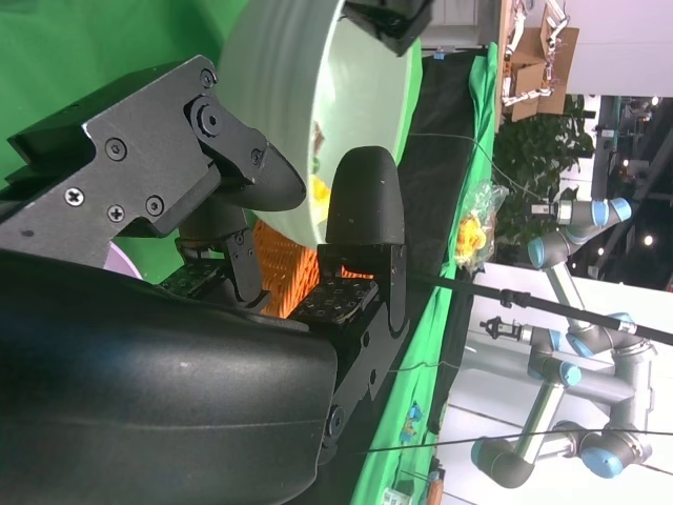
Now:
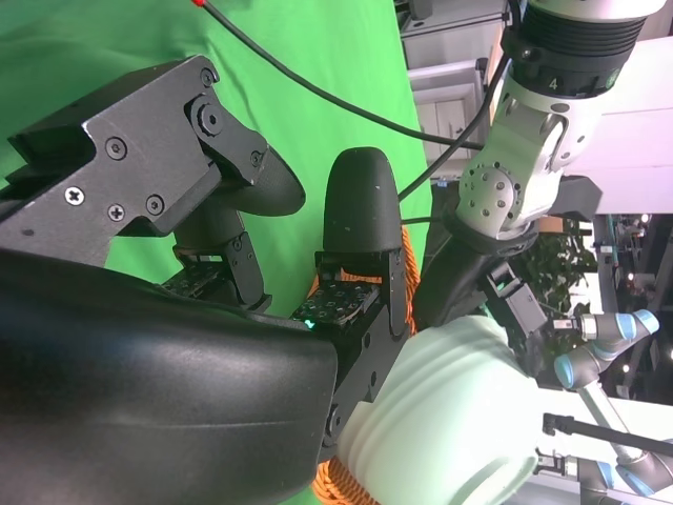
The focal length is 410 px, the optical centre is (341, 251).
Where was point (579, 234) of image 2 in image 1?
[582, 116]
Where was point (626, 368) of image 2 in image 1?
[601, 251]
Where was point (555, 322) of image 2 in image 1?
[533, 207]
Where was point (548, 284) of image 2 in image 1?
[540, 168]
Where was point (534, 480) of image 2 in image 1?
[493, 343]
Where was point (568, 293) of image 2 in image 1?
[559, 177]
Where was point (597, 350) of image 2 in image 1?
[569, 235]
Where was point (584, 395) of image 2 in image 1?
[550, 274]
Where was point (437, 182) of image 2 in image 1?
[434, 54]
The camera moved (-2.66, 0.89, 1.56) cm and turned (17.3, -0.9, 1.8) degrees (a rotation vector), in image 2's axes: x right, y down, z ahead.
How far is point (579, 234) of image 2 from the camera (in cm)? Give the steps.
Same point in image 1: (582, 116)
Lens distortion: small
With the camera's turn undone = (582, 116) rotated by (-17.3, 0.9, -1.8) degrees = (575, 237)
Shift in x = 575 − 579 = -4 px, too small to triangulate
Depth by eye ≈ 390.7 cm
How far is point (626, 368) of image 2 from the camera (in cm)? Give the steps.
Same point in image 1: (601, 251)
Lens distortion: small
With the camera's turn undone = (601, 251) rotated by (-17.3, 0.9, -1.8) degrees = (624, 370)
Shift in x = 624 − 626 = -2 px, too small to triangulate
Depth by eye ≈ 455.2 cm
